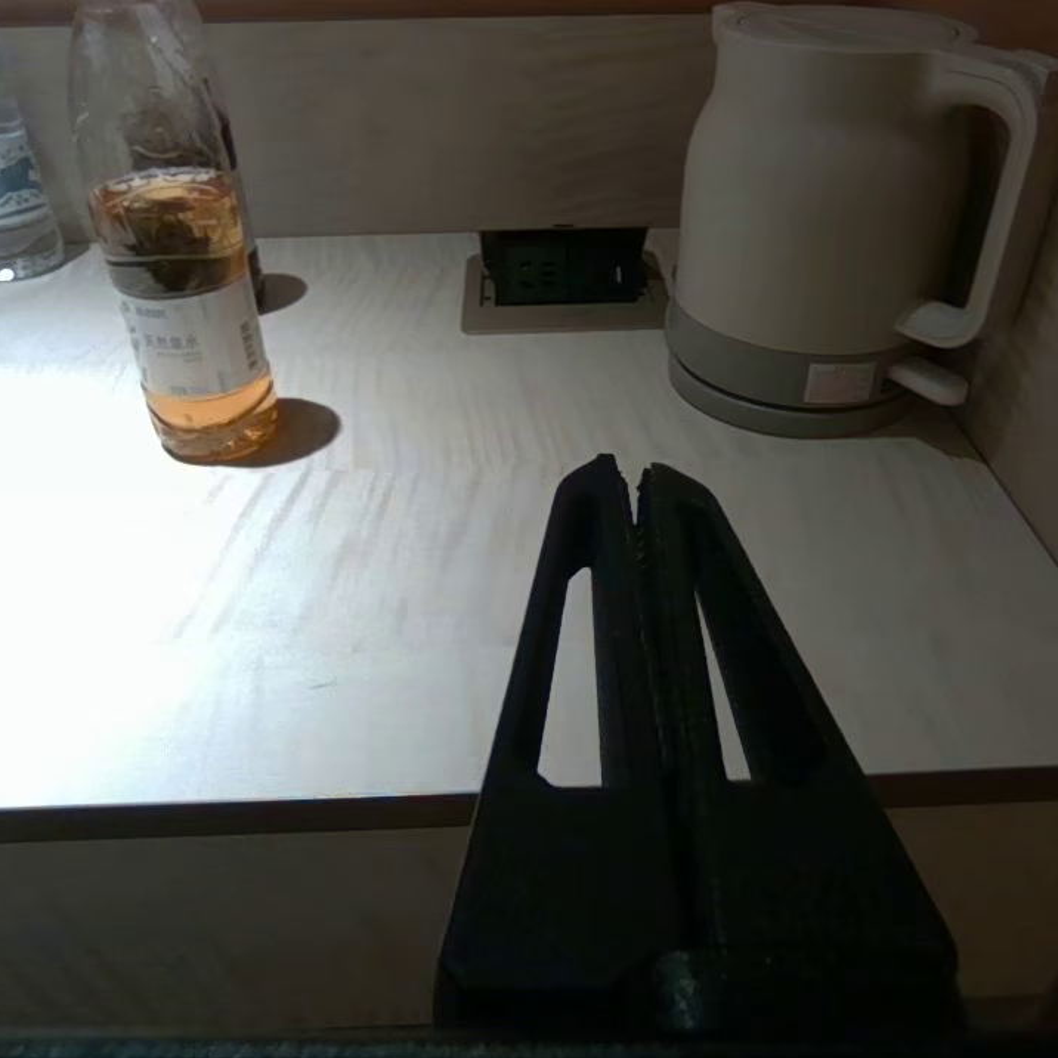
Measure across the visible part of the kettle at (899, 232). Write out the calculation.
True span ≈ 16.7 cm
Endpoints: (683, 193), (1030, 257)
Span in the image = √((1030 − 683)² + (257 − 193)²) = 353 px
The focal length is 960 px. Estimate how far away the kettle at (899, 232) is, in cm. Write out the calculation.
Depth = focal length × true span ÷ span in the image = 960 × 16.7 ÷ 353 = 45.4 cm
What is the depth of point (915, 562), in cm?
42.2
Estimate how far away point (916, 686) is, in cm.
36.4
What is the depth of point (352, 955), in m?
0.369
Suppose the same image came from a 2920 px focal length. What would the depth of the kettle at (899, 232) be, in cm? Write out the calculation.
Depth = focal length × true span ÷ span in the image = 2920 × 16.7 ÷ 353 = 138.1 cm
